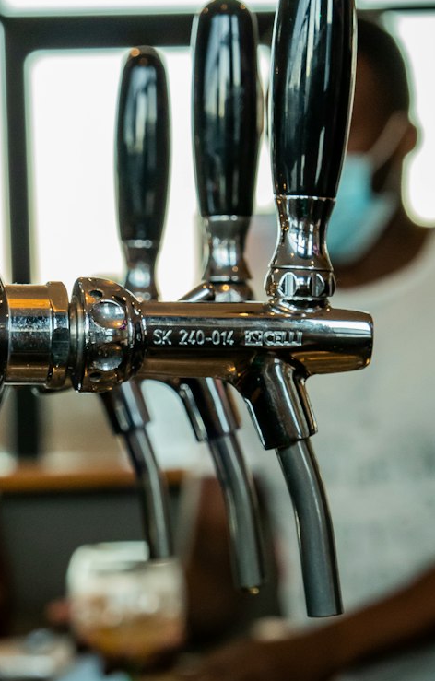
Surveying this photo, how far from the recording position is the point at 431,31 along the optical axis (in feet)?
18.2

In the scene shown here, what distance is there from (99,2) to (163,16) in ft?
0.73

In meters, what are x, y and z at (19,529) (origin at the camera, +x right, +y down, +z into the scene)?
(-0.53, 0.50, 4.19)

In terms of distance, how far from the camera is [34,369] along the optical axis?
0.51 m

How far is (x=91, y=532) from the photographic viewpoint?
4.28 m

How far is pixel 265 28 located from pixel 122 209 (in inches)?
4.6

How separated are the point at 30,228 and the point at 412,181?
4.37 feet

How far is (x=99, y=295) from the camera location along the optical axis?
513mm

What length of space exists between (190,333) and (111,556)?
1341 millimetres

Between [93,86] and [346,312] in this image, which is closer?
[346,312]

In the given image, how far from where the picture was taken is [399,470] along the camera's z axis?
2012mm

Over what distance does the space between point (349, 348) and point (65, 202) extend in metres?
4.85

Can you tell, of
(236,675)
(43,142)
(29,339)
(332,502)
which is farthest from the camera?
(43,142)

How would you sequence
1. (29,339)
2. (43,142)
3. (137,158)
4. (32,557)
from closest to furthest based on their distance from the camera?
(29,339) < (137,158) < (32,557) < (43,142)

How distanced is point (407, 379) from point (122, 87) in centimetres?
133

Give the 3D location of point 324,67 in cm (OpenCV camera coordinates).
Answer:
(3, -9, 50)

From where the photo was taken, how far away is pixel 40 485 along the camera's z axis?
4332mm

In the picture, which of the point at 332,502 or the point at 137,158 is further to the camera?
the point at 332,502

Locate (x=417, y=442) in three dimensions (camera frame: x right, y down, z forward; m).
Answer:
(0.25, 0.13, 2.01)

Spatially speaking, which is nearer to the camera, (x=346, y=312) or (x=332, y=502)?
(x=346, y=312)

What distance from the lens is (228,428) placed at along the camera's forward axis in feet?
2.08

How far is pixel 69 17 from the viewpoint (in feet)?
17.5

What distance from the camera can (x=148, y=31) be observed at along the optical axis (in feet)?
17.5
